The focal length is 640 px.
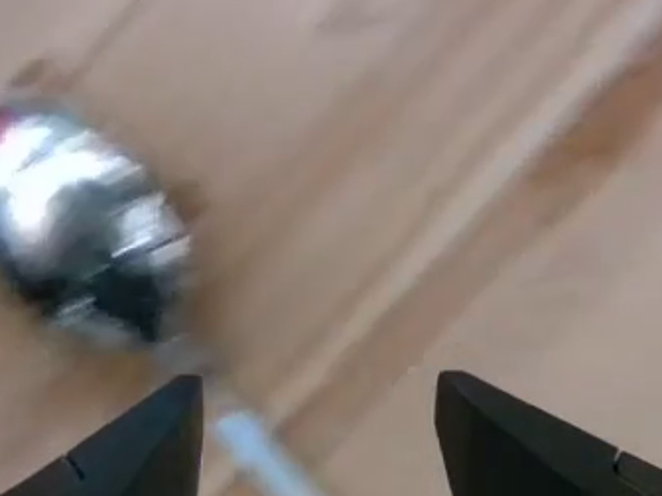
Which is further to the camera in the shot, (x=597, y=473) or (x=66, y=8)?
(x=66, y=8)

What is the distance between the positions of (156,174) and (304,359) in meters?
0.048

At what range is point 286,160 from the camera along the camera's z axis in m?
0.129

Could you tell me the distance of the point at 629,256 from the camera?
0.497 ft

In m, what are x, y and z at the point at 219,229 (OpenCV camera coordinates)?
(-0.022, -0.004, 0.126)

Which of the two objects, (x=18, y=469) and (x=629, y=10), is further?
(x=629, y=10)

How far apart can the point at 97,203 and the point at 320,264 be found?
0.046 m

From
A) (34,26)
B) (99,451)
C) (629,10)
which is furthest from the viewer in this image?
(629,10)

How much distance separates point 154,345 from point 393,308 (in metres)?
0.050

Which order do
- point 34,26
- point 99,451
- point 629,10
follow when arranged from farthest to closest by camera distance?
point 629,10, point 34,26, point 99,451

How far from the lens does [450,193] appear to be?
0.139 meters

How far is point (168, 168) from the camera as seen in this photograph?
123mm

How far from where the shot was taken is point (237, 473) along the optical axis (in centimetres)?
13.1

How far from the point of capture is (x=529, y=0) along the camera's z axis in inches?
5.49

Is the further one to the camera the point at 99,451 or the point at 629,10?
the point at 629,10

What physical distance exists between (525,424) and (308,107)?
7.4 centimetres

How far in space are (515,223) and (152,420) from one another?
0.093 m

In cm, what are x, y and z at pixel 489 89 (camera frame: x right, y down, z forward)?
(3.2, -3.3, 13.9)

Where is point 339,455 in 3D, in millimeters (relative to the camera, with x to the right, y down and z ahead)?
(2, 45, 137)

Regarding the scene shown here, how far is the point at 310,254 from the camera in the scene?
0.132 m

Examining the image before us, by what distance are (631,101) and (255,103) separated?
0.083 m

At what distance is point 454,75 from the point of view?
0.136 m

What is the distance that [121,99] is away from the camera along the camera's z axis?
119 millimetres
